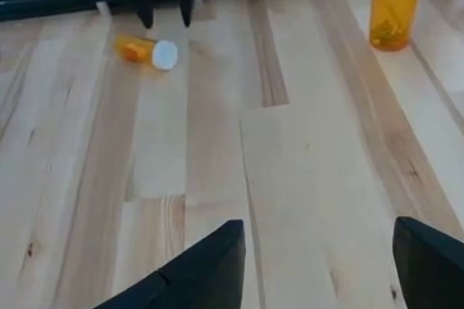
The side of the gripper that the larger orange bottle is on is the right.
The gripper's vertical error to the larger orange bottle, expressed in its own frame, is 0.067 metres up.
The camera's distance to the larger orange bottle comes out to 0.355 metres.
